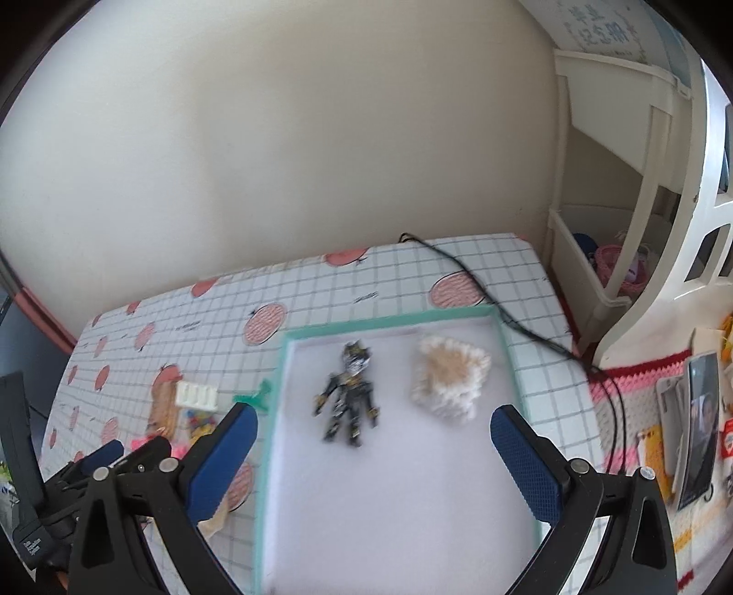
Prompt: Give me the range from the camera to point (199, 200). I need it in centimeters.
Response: 42 centimeters.

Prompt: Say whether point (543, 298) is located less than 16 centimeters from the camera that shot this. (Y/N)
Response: N.

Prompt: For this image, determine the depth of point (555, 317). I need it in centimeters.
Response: 27 centimeters.

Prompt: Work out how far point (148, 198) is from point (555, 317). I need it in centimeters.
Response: 72 centimeters.

